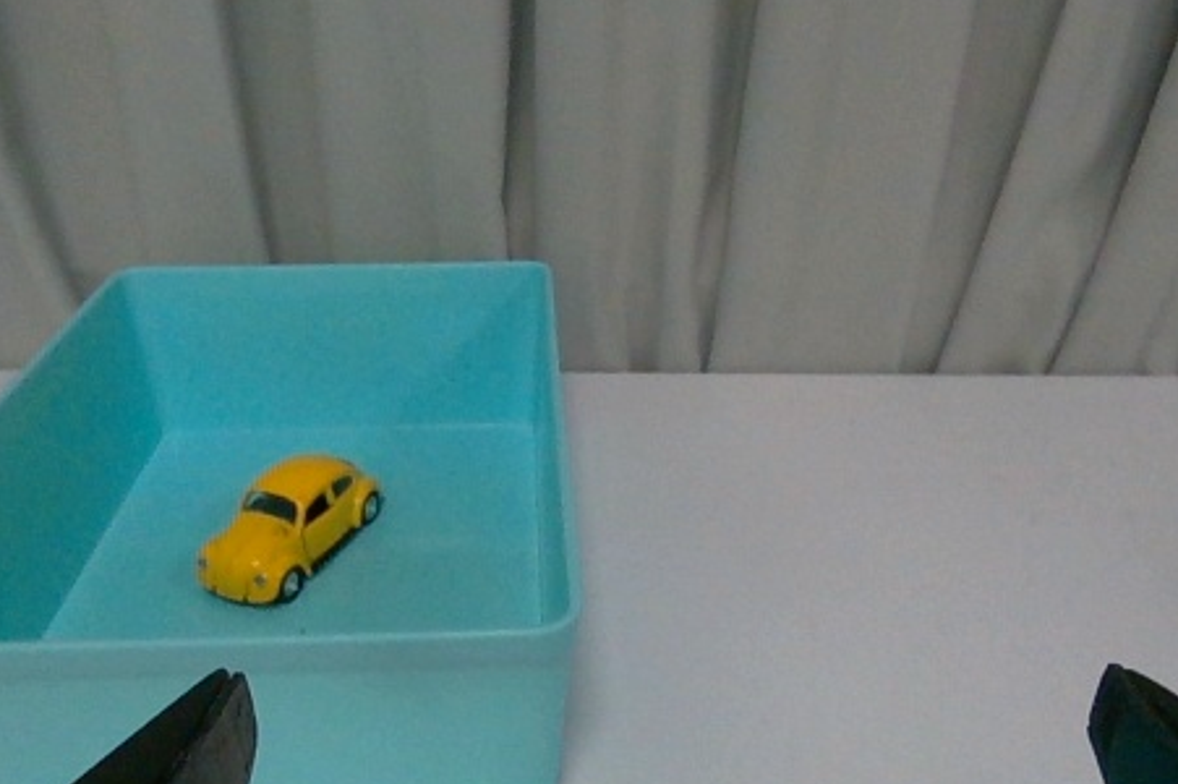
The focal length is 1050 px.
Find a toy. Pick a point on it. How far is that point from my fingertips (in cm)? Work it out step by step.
Where the fingertips would meet: pixel (654, 679), depth ~ 10.2 cm
Toy: pixel (293, 526), depth ~ 47.5 cm
Forward = object depth - fingertip depth = 47.5 - 10.2 = 37.3 cm
Right of the fingertips ~ -13.2 cm
Down from the fingertips ~ 0.9 cm
Distance = sqrt(forward**2 + right**2 + down**2) = sqrt(37.3**2 + (-13.2)**2 + 0.9**2) = 39.6 cm
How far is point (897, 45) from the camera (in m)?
0.55
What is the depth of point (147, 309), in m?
0.59
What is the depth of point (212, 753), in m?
0.09
